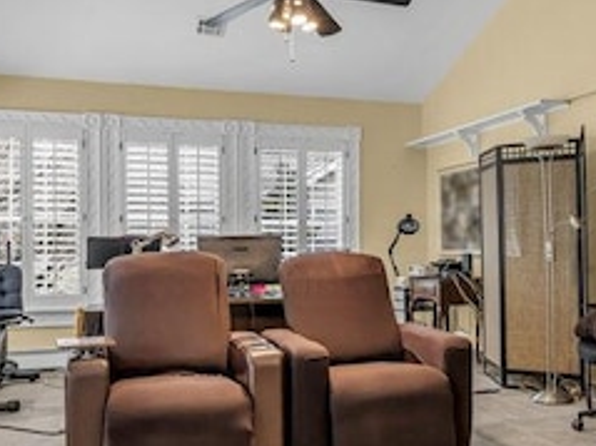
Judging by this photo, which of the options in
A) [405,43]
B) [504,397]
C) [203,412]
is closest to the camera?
[203,412]

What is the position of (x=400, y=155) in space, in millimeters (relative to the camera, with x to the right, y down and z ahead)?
(1200, -765, 8111)

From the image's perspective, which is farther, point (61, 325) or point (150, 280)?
point (61, 325)

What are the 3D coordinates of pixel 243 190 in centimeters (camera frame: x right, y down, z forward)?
(-54, -33, 757)

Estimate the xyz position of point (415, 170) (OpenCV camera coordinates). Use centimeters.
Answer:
(138, -60, 815)

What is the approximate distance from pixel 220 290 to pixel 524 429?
215 centimetres

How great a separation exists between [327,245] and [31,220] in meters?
3.00

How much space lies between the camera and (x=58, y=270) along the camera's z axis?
7.11 m

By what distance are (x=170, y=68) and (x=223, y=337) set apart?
3824 millimetres

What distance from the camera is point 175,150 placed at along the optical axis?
24.3 ft

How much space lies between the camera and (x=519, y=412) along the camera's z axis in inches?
193

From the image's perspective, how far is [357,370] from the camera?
3.92 metres

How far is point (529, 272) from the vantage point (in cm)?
543

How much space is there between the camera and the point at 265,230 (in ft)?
24.9

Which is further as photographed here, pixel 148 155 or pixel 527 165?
pixel 148 155

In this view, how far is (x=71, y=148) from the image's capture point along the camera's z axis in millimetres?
7158

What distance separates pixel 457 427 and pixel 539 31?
12.0ft

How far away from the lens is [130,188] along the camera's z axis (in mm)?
7257

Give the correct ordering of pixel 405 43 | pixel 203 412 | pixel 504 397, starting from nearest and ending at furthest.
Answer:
1. pixel 203 412
2. pixel 504 397
3. pixel 405 43

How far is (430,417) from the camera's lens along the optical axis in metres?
3.77

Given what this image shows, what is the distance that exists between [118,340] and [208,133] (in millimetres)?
3868

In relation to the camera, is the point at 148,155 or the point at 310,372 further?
the point at 148,155

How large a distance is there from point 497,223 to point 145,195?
3.52 meters
